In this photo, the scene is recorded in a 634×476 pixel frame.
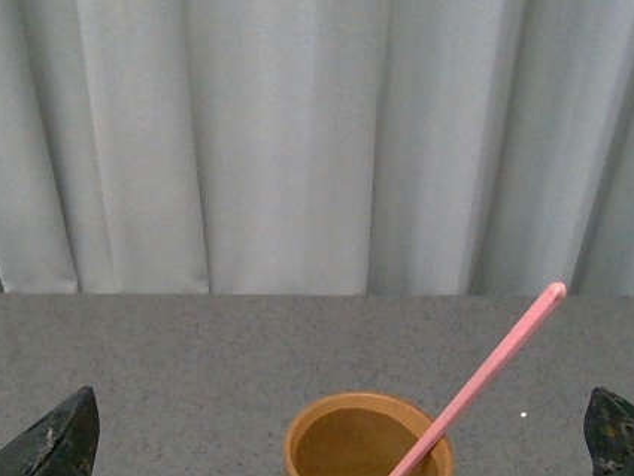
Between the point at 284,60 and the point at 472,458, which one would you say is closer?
the point at 472,458

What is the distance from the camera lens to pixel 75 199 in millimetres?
589

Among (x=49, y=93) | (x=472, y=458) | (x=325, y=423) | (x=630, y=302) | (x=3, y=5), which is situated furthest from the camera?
(x=630, y=302)

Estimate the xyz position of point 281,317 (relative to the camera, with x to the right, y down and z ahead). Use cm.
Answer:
(-3.6, 8.0, 59.3)

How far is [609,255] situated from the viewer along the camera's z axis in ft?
2.28

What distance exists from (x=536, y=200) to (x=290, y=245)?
267 millimetres

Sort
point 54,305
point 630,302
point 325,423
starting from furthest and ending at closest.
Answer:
1. point 630,302
2. point 54,305
3. point 325,423

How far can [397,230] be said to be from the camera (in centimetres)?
64.8

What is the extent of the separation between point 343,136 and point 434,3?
0.14 m

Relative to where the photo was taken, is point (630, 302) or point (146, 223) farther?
point (630, 302)

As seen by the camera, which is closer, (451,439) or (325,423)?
(325,423)

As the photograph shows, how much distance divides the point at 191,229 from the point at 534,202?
1.193ft

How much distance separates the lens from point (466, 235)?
2.067 feet

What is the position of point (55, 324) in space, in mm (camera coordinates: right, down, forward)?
(-258, 85, 567)

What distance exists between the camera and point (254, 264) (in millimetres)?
631

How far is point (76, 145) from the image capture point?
565 mm

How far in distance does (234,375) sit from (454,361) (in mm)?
199

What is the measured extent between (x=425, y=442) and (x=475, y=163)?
1.195ft

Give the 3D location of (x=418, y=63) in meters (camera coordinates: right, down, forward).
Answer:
(0.093, -0.161, 0.564)

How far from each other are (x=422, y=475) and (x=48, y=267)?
46.0cm

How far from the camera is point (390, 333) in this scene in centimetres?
57.9

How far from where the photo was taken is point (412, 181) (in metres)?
0.62

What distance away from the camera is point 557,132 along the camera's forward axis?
61.2 centimetres
